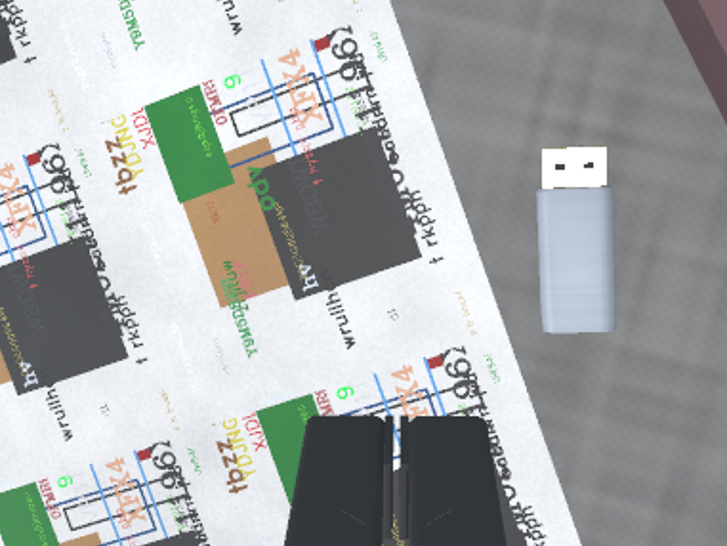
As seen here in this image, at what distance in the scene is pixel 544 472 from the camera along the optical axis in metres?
0.231

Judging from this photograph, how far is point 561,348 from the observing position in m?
0.226

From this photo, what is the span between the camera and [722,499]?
0.223 meters

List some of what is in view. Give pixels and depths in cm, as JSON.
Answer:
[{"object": "plug", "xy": [577, 241], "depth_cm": 21.5}]

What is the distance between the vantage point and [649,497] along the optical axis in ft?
0.743

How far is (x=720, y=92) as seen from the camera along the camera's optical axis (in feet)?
0.650

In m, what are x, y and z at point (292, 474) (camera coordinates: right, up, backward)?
(-0.017, -0.050, -0.245)

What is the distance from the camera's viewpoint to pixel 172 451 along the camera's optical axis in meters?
0.251

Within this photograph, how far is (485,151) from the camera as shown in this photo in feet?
0.736

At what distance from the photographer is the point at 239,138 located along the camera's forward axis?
0.236 metres
